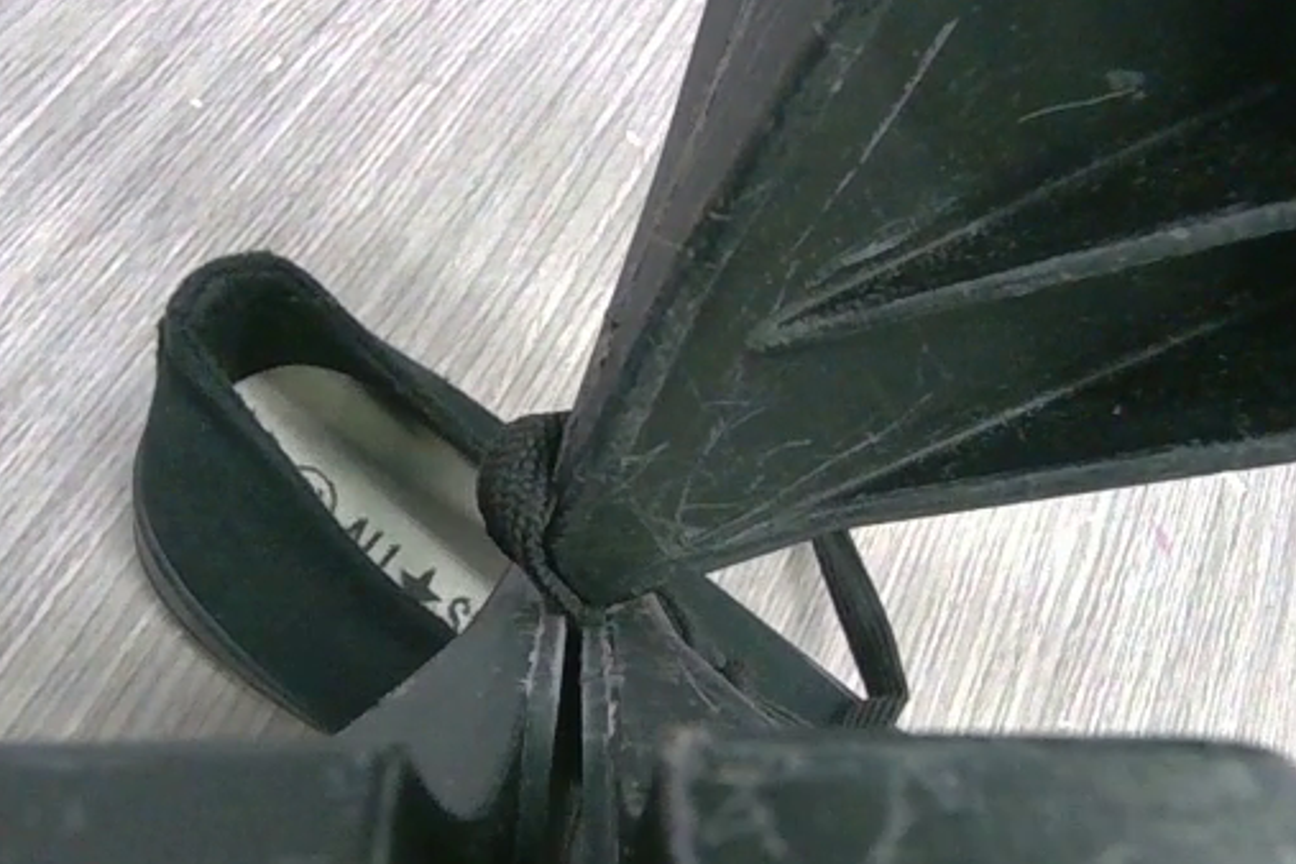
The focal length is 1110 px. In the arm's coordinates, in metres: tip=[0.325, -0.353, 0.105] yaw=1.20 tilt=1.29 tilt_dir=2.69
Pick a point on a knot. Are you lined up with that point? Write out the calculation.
Knot: pixel (520, 469)
Where the gripper would land if it went straight down: (566, 570)
Gap right in the image ≈ -0.013 m
Gap up in the image ≈ 0.001 m
Image right, in the arm's axes = (cos(yaw), sin(yaw)) = (cos(1.20), sin(1.20)) = (0.362, 0.932)
Image up, in the arm's axes = (-sin(yaw), cos(yaw)) = (-0.932, 0.362)
Move = gap right * image right + gap up * image up = -0.013 * (0.362, 0.932) + 0.001 * (-0.932, 0.362) = (-0.006, -0.012) m
New position = tip + move = (0.325, -0.353) + (-0.006, -0.012) = (0.319, -0.365) m
Length of the move = sqrt((-0.006)^2 + (-0.012)^2) = 0.013 m
Lined up (within 0.02 m)? 0.013 < 0.02, so yes
